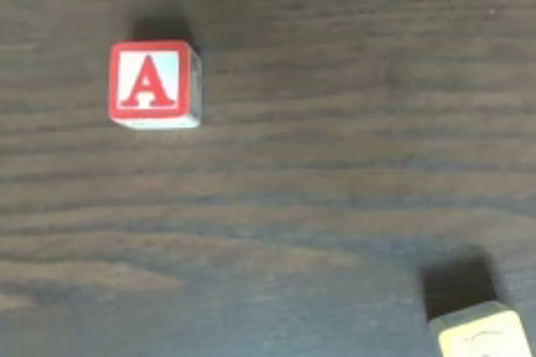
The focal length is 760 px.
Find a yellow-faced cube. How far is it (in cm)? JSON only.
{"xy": [481, 332], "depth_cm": 27.2}
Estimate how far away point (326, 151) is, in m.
0.314
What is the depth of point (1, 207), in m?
0.308
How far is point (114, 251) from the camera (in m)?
0.305
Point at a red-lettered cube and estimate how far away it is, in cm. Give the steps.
Pixel: (156, 100)
Edge pixels: (110, 85), (200, 85)
Apparent span = 200 - 110 = 90 px
True span: about 3.4 cm
Depth = focal length * true span / apparent span = 760 * 3.4 / 90 = 28.7 cm
